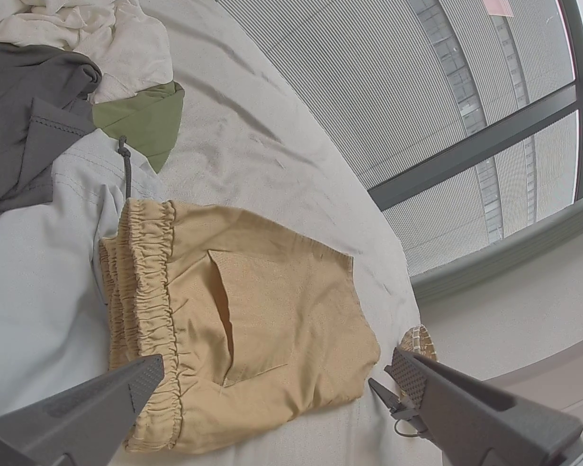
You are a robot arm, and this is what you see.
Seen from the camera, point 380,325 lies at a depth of 59.5 cm.
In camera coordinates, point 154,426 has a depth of 10.0 cm.
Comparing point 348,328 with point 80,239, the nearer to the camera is point 80,239.
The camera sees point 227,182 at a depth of 32.4 cm.
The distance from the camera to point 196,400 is 12.8 cm.
